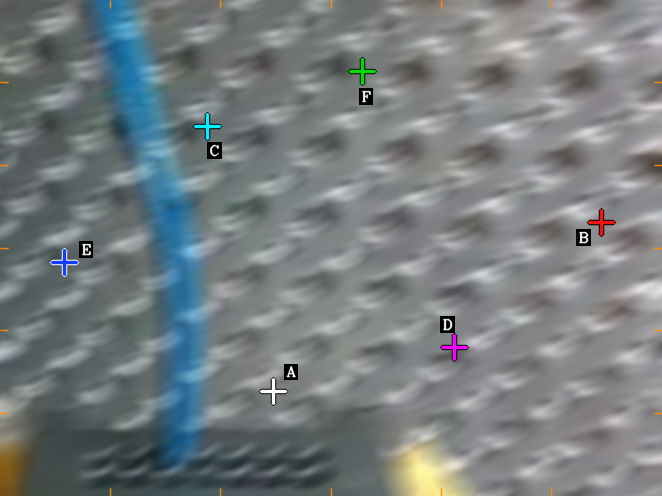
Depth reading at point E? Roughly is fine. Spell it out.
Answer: Twelve inches.
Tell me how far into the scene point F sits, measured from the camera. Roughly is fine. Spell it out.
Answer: Eleven inches.
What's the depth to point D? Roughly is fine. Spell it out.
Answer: Twelve inches.
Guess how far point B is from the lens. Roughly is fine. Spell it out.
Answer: Twelve inches.
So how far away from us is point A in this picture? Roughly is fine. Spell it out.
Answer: Thirteen inches.
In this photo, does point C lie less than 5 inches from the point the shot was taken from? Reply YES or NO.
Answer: NO.
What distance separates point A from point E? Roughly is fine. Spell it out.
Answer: Three inches.
